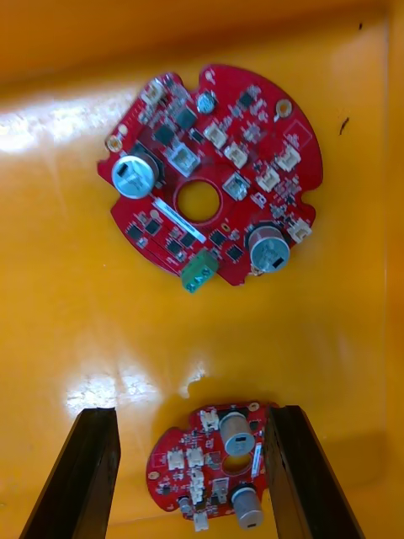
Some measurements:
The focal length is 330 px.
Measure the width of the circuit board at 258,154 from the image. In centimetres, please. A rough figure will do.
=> about 9 cm
